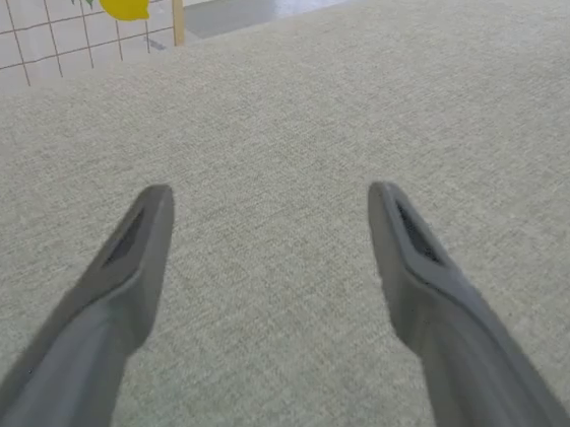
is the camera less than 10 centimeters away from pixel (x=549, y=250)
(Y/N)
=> N
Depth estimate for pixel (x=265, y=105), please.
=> I'd estimate 21.8 centimeters.
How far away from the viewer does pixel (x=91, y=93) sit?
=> 22.3 centimeters or so.
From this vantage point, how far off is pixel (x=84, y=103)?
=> About 21.5 centimeters from the camera.
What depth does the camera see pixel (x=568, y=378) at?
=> I'd say 13.3 centimeters.
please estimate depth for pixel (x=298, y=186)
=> The depth is 17.8 centimeters.
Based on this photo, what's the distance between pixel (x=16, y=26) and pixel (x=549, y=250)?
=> I'd say 70.3 centimeters.
